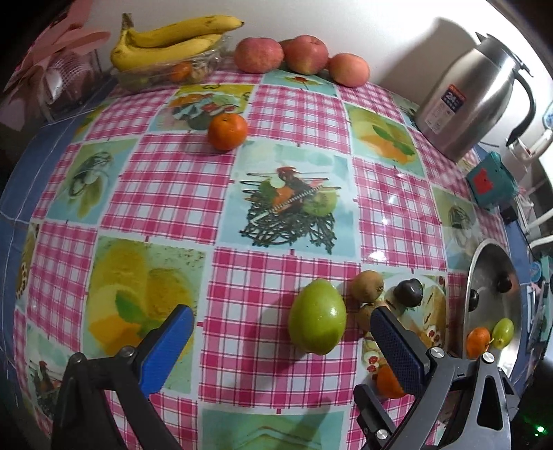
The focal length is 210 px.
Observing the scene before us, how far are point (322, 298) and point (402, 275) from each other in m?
0.10

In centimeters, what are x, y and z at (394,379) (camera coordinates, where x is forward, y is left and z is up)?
(11.9, -8.7, -10.3)

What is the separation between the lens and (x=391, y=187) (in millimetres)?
211

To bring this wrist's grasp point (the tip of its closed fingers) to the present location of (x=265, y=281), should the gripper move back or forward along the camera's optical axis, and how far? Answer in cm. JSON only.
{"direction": "forward", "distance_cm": 2.9}

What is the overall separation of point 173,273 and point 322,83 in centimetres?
35.0

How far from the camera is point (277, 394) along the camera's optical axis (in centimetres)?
13.1

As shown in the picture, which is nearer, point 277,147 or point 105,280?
point 105,280

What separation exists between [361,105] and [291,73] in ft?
0.42

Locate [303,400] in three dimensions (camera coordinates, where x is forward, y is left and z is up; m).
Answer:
(0.131, -0.018, -0.121)

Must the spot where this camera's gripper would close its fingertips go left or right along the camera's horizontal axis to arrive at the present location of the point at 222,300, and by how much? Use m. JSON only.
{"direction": "left", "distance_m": 0.043}

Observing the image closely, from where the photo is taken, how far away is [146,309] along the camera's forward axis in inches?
5.40

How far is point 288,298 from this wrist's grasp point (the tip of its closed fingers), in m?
0.03

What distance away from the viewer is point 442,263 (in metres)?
0.19

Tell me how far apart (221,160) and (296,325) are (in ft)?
0.53

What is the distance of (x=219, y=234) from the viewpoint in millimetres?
167

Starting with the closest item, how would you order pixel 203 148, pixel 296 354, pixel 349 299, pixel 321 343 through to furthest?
pixel 321 343, pixel 296 354, pixel 349 299, pixel 203 148

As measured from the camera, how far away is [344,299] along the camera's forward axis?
0.16 metres

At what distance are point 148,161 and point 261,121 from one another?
0.13m

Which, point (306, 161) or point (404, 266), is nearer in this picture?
point (404, 266)

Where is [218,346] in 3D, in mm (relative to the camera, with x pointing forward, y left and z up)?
(138, 45, -75)

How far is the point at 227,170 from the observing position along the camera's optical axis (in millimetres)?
188

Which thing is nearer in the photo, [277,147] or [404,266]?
[404,266]

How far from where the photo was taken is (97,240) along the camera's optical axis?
0.478 ft

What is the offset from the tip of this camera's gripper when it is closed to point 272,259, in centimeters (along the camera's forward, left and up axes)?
(3.6, 0.5, 2.2)

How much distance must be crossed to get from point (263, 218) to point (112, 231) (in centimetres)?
14.4

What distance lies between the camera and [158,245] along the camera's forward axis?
155 mm

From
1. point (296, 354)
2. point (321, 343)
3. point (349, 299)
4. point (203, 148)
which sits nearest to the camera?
point (321, 343)
